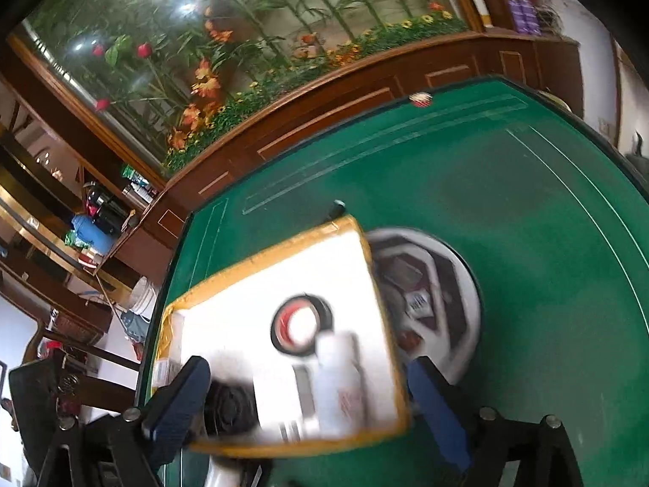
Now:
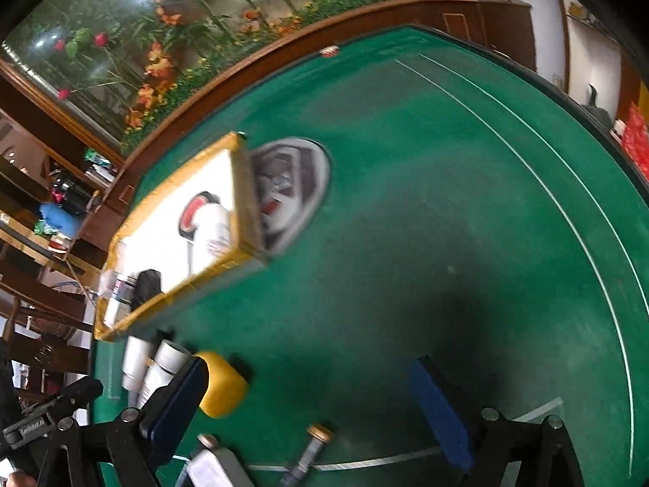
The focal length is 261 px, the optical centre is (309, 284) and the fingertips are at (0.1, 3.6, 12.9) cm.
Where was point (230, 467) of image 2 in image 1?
out of view
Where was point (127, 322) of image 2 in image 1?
[209, 446]
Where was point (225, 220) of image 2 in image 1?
[352, 355]
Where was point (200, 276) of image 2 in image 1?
[333, 441]
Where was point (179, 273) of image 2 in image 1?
[288, 411]
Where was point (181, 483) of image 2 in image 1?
out of view
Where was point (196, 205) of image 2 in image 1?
[294, 309]
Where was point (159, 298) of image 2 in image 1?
[264, 445]
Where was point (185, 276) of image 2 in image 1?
[298, 417]
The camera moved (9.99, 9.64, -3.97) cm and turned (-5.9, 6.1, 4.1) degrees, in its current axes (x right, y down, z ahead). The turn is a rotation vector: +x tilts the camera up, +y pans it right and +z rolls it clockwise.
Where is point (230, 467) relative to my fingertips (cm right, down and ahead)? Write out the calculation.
In image 1: out of view, so can't triangulate
Estimated depth ≈ 14.7 cm
Right of the camera ≈ -5.7 cm
Down from the camera ≈ 13.1 cm
Offset = (right, down, depth) - fingertips = (-5.7, 13.1, 14.7) - (0.1, 3.6, 12.9) = (-5.8, 9.5, 1.8) cm
Between the fingers? no
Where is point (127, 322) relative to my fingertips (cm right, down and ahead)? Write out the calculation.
In image 1: (209, 446)
Lens distortion: too large to triangulate
Estimated depth ≈ 23.2 cm
Right of the camera ≈ -19.8 cm
Down from the camera ≈ 4.1 cm
Offset = (right, down, depth) - fingertips = (-19.8, 4.1, 23.2) - (0.1, 3.6, 12.9) = (-19.9, 0.5, 10.3) cm
Between the fingers? no
